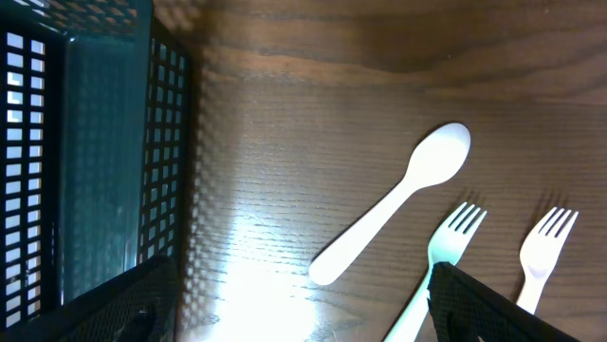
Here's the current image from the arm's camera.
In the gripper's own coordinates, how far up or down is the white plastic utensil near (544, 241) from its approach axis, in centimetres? 7.0 cm down.
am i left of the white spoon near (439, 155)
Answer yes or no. Yes.
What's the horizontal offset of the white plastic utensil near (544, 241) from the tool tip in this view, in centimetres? 17.9 cm right.
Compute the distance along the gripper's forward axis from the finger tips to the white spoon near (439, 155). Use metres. Approximately 0.136 m.
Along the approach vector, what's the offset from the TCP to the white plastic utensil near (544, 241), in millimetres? Approximately 112 mm.
